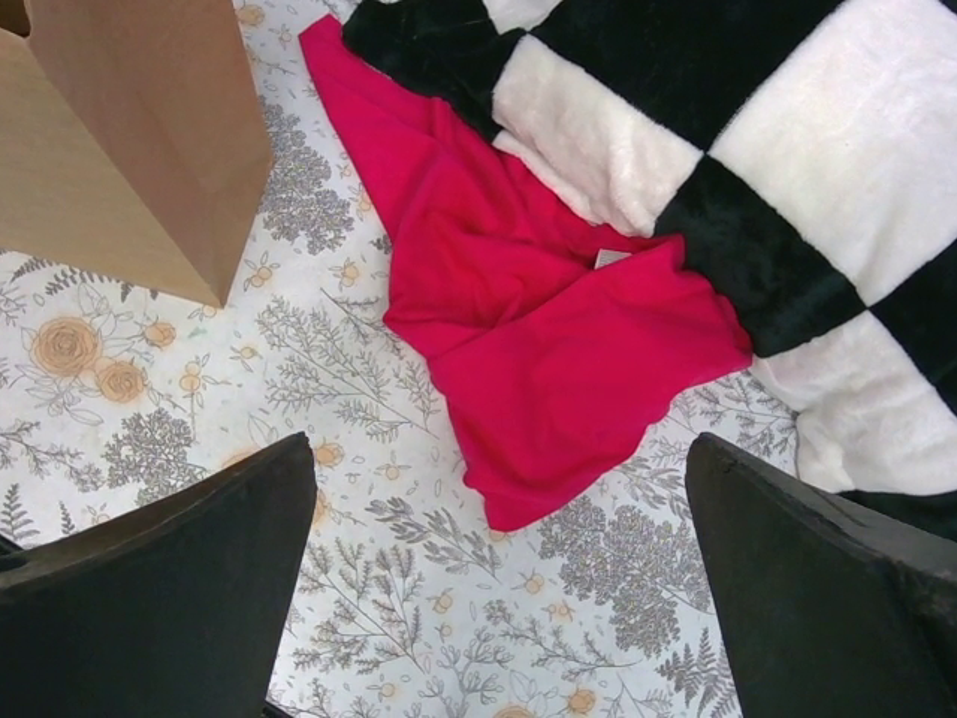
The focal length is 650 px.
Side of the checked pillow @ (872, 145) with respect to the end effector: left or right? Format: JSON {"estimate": "right"}
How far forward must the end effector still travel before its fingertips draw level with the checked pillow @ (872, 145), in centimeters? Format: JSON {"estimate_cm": 26.8}
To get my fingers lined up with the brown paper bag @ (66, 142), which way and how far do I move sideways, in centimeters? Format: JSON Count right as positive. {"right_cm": -15.3}
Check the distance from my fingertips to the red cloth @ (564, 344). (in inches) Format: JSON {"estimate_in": 13.2}
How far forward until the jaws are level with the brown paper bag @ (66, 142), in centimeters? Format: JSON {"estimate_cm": 12.3}
